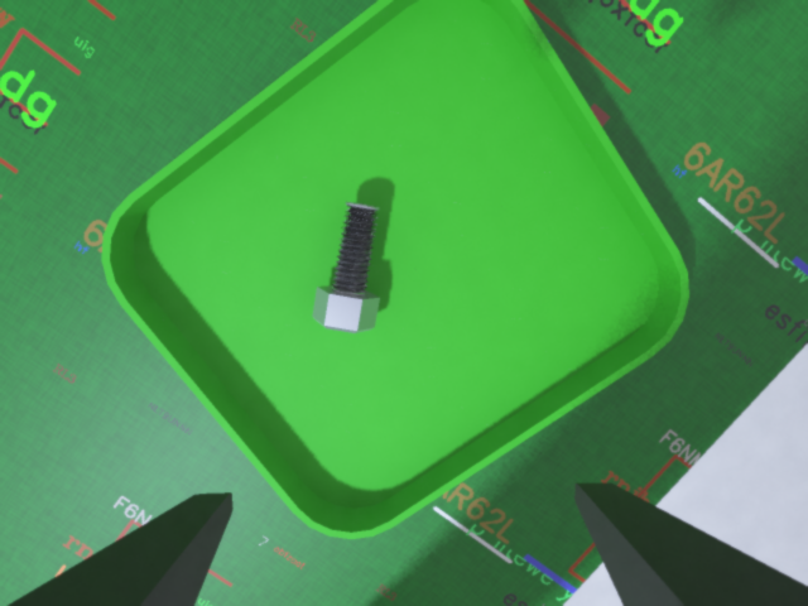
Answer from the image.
Estimate how much forward motion is left before the fingertips draw even with the bolt. -> 199 millimetres.
What's the along-axis gap between the gripper tips and the tray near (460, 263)? -> 224 millimetres or so.
If you want to line up with the tray, is it a left or a right move? -> It's right for the tray.
In the direction the gripper is pointing, how far off is pixel (508, 409)? -> About 223 millimetres along the axis.
What move in the plane at right angles to the fingers makes the tool tip face the bolt head-on? -> It needs 26 millimetres to the left and 16 millimetres up.
